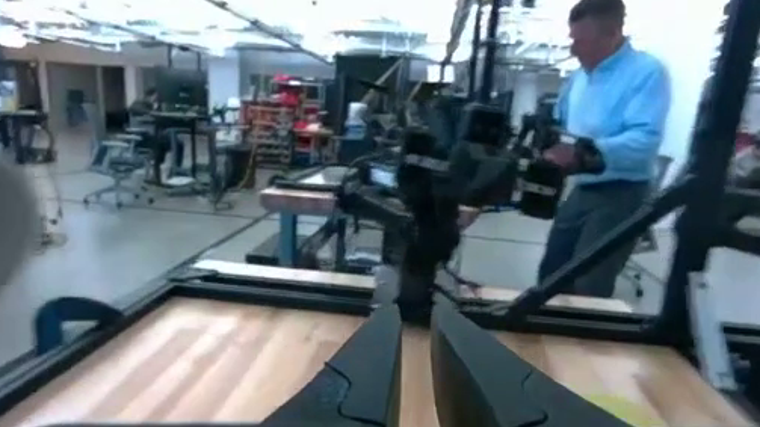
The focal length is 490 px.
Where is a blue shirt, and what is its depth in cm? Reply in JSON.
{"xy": [617, 97], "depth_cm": 166.4}
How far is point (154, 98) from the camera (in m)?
4.869
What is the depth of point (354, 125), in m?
2.785
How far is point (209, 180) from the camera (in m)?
5.421
